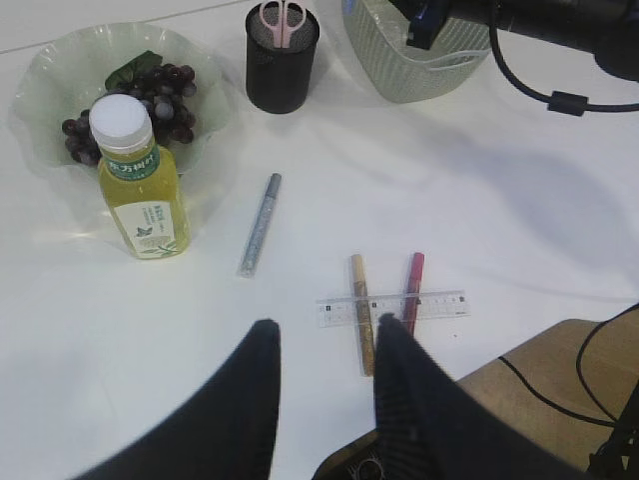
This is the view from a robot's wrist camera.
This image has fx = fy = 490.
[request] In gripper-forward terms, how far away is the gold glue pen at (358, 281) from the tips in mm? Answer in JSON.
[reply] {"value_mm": 372}
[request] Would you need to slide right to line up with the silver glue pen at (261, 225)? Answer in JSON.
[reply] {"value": false}
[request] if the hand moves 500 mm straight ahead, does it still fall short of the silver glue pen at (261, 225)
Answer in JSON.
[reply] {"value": false}
